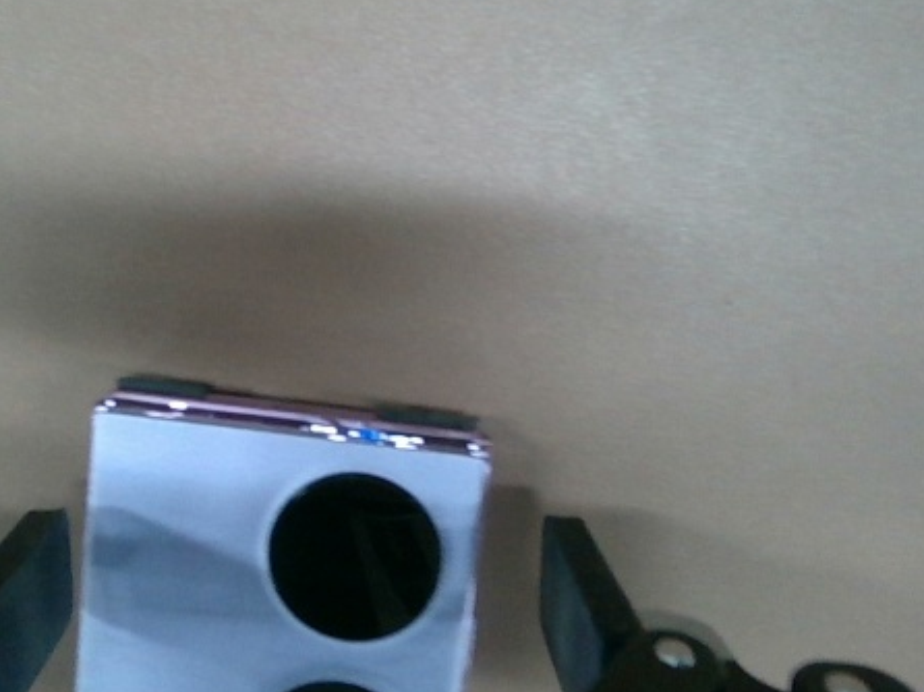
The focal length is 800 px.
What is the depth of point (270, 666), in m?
0.15
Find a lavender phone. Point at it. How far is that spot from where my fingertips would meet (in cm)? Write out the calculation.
Where the fingertips would meet: pixel (313, 533), depth ~ 16.4 cm
Lavender phone: pixel (284, 564), depth ~ 14.7 cm
Forward = object depth - fingertip depth = 14.7 - 16.4 = -1.7 cm
Right of the fingertips ~ -0.4 cm
Down from the fingertips ~ 0.0 cm
Straight-line distance = sqrt(forward**2 + right**2 + down**2) = sqrt((-1.7)**2 + (-0.4)**2 + 0.0**2) = 1.7 cm
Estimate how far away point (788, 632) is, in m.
0.16
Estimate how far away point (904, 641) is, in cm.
15.8
